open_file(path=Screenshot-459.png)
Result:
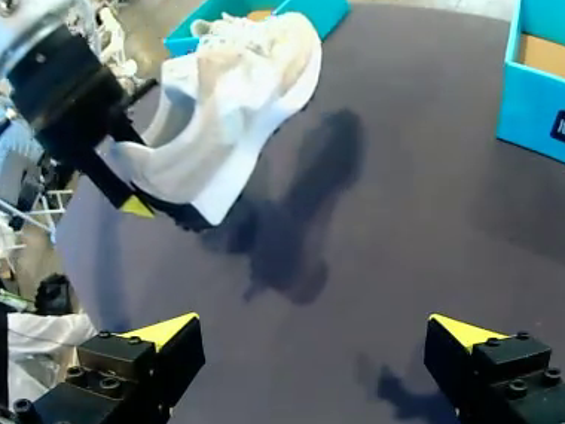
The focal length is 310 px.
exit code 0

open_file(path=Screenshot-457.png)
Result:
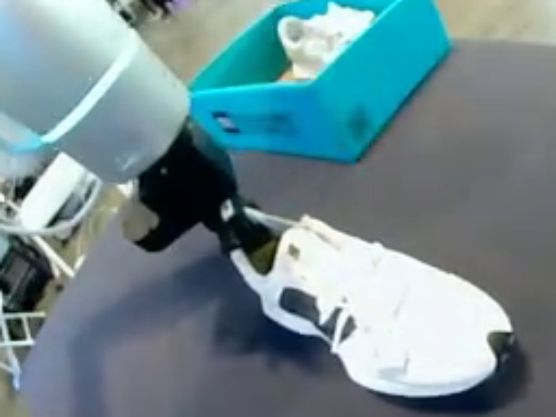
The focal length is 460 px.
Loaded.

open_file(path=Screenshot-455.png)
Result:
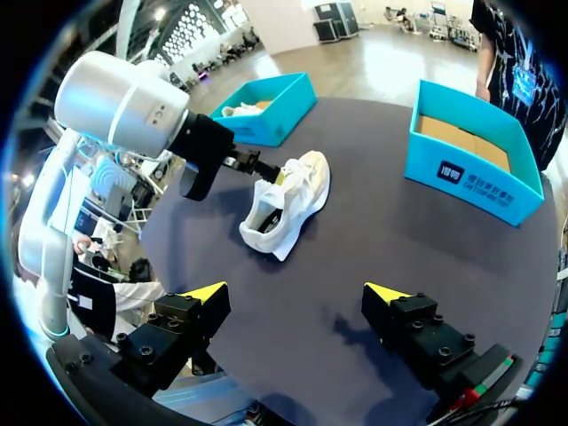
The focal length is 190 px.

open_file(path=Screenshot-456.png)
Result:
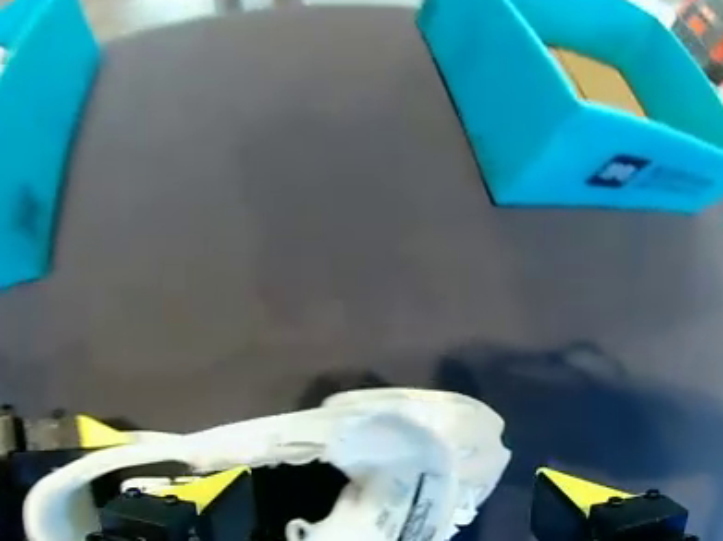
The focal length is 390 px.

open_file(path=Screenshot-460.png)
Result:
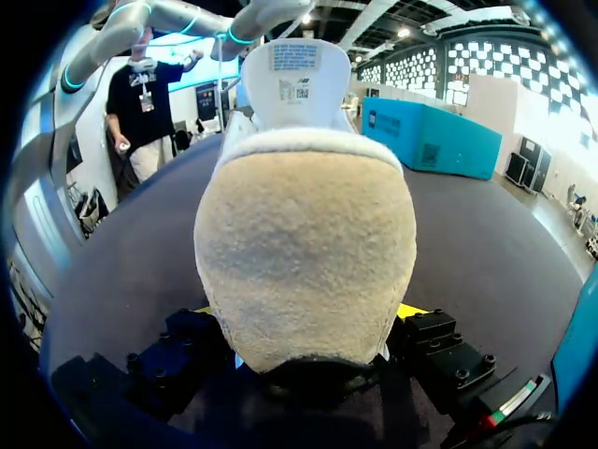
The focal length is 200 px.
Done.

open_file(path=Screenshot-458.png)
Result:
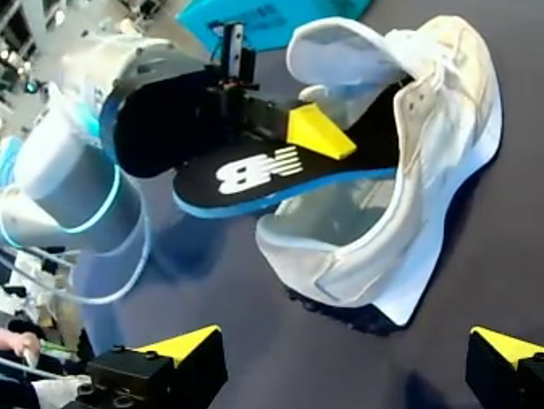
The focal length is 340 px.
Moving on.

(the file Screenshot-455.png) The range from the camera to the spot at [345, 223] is 40.3 centimeters.
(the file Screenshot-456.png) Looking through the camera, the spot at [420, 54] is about 40.7 centimeters away.
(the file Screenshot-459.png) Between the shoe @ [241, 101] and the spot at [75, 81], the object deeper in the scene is the shoe @ [241, 101].
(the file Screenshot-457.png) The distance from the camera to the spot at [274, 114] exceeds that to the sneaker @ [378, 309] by 30.6 centimeters.
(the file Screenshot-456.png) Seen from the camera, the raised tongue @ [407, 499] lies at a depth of 17.8 centimeters.
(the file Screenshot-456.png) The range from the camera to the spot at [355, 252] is 30.3 centimeters.
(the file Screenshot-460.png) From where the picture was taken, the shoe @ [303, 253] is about 5.0 centimeters away.
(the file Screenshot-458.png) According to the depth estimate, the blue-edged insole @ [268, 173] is 18.6 centimeters from the camera.
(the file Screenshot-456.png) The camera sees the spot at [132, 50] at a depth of 36.3 centimeters.
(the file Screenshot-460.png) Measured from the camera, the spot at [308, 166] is 4.7 centimeters away.
